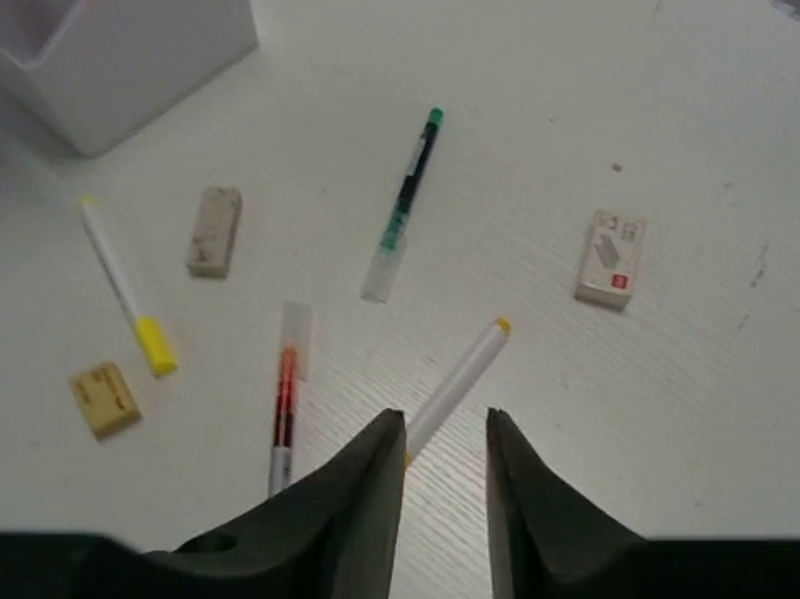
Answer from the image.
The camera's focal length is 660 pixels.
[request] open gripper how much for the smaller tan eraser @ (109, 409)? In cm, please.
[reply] 2.4 cm
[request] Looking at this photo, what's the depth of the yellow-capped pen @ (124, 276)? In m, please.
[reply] 0.358 m
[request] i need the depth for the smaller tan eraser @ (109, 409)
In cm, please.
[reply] 32.2 cm
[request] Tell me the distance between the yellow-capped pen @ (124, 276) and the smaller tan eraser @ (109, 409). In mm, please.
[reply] 80 mm
